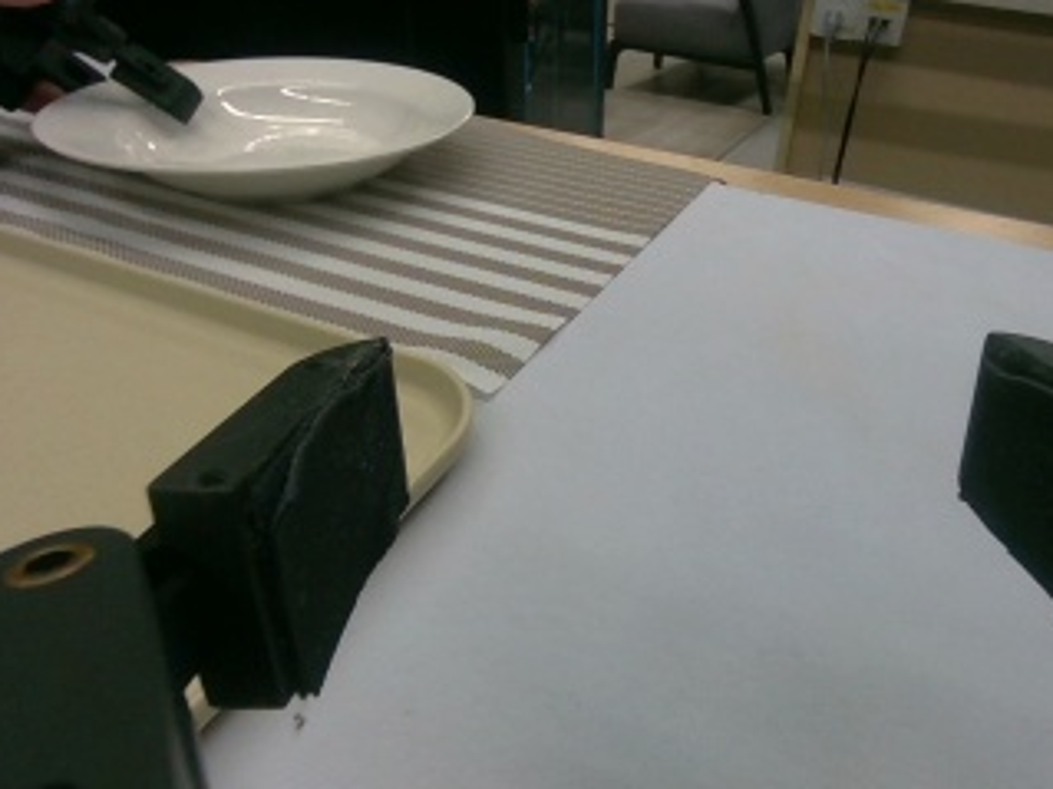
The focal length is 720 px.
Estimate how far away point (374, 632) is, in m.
0.171
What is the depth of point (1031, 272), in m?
0.357
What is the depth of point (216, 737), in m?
0.148
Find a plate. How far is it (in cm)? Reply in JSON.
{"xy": [305, 123], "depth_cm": 44.6}
